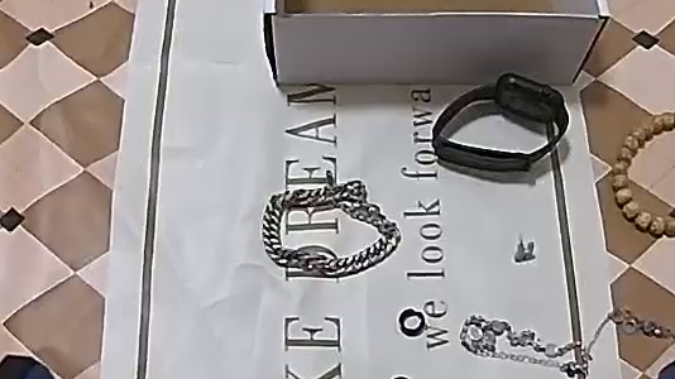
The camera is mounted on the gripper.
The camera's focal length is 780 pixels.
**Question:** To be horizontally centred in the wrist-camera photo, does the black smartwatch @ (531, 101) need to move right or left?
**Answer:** left

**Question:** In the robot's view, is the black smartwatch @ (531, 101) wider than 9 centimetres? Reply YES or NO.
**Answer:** NO

